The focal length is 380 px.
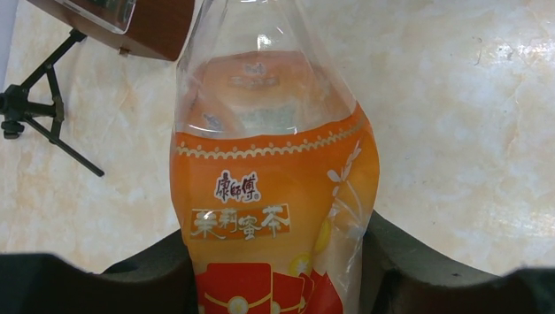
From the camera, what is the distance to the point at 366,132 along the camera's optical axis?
0.101 metres

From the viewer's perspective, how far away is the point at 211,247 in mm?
82

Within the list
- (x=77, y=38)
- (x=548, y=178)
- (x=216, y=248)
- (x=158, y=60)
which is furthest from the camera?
(x=77, y=38)

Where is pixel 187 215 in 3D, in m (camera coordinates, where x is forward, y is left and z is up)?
(0.083, 0.019, -0.013)

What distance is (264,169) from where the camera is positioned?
8.4 cm

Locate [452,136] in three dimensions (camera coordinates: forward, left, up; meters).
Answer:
(0.284, -0.133, 0.015)

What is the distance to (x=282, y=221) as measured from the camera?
8.4cm

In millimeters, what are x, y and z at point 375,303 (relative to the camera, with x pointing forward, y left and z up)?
(84, -22, -32)

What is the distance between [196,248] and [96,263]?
421mm

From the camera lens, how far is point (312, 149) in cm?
8.7

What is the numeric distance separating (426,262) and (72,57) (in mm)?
528

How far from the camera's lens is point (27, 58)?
1.755 feet

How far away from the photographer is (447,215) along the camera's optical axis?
28.2cm

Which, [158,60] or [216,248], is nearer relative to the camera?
[216,248]

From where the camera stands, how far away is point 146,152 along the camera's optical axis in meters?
0.422

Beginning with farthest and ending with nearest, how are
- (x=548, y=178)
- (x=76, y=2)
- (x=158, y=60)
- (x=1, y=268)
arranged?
1. (x=158, y=60)
2. (x=76, y=2)
3. (x=548, y=178)
4. (x=1, y=268)

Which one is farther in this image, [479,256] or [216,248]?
[479,256]

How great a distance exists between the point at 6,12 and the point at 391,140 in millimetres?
572

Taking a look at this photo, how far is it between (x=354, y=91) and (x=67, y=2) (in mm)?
251

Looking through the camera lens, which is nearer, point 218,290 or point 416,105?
point 218,290

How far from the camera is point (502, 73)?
27.1cm

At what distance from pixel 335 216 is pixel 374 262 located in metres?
0.014

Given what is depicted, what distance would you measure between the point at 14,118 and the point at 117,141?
0.110 meters
